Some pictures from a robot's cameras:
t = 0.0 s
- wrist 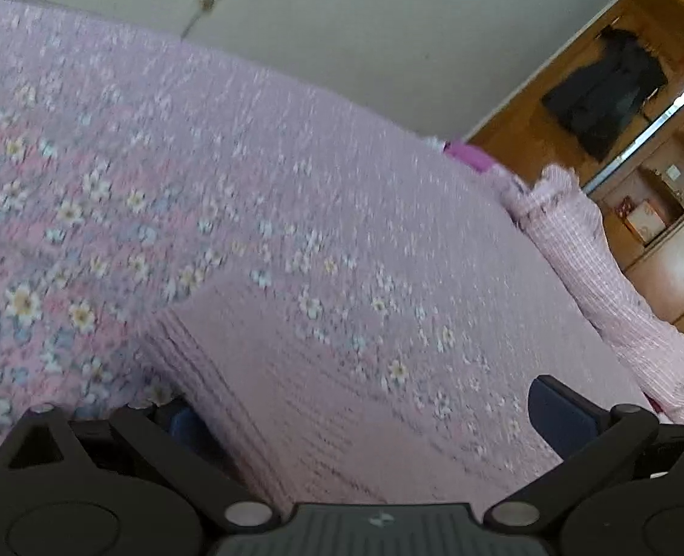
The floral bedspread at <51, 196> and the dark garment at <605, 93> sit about 314.5 centimetres from each other.
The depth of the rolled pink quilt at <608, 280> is 76.9 centimetres.
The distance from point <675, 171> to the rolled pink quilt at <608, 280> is 260.4 centimetres.
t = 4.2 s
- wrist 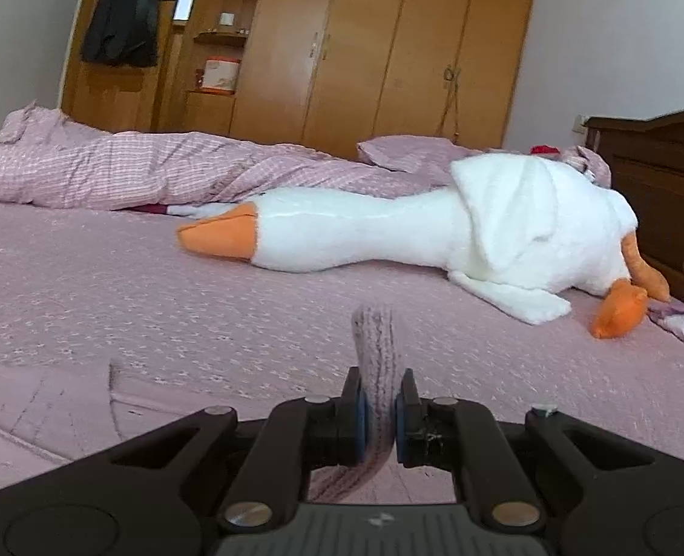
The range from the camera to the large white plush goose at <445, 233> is 73.6 centimetres.
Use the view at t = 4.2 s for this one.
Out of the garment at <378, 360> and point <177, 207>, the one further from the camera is point <177, 207>.
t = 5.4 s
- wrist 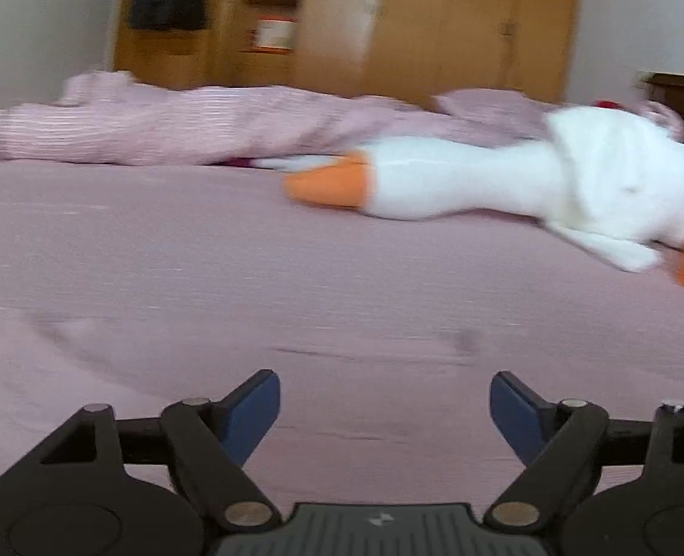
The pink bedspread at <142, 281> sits 38.5 centimetres from the camera.
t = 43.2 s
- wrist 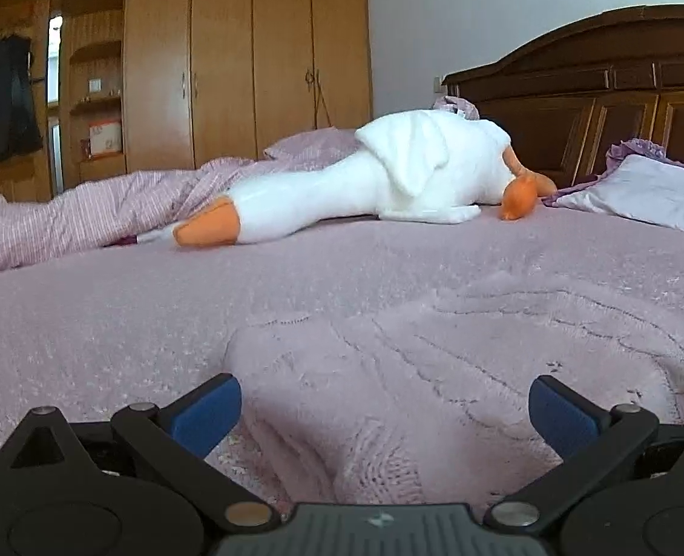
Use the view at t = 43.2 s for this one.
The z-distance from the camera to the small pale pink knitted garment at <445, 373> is 20.6 centimetres.
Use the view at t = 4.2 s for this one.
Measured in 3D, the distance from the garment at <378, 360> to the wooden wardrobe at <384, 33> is 268.6 centimetres.
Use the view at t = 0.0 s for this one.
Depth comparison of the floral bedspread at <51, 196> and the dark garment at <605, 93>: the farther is the dark garment.
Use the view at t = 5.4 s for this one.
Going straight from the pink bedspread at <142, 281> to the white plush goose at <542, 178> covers 62.1 centimetres.
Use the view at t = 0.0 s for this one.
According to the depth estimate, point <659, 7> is 220.2 centimetres from the camera.
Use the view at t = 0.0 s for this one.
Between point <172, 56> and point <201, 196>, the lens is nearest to point <201, 196>.
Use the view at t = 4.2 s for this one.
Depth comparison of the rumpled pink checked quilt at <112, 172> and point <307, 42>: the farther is point <307, 42>.
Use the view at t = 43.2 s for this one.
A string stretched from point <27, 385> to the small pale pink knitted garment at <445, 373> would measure 30.6 centimetres.
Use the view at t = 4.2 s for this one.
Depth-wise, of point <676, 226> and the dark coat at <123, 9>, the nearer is point <676, 226>.
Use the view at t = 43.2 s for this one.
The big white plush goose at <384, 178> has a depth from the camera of 95.9 centimetres.
